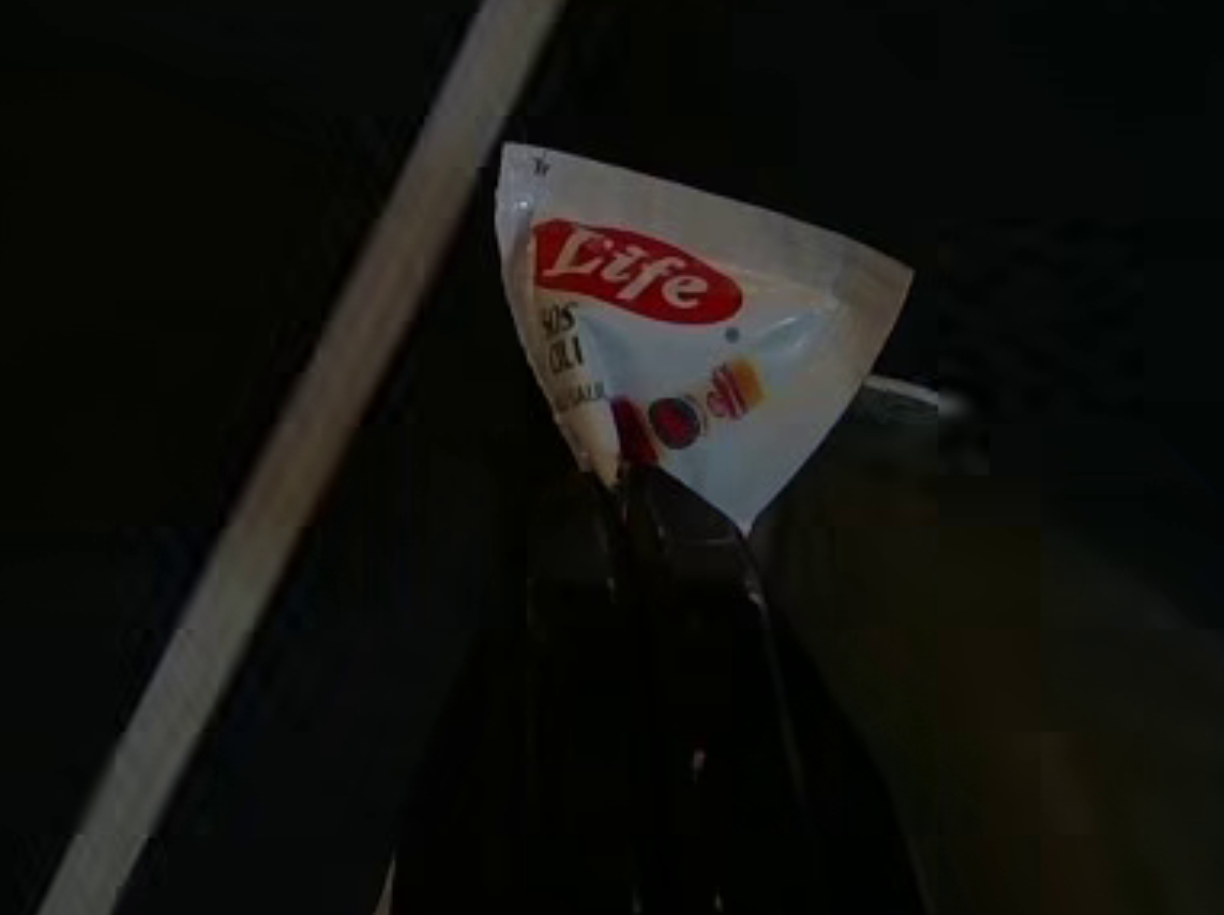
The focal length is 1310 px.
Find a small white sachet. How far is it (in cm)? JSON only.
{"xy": [689, 316], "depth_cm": 11.6}
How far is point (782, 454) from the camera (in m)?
0.115
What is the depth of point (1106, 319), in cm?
61.6
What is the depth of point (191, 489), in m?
0.547
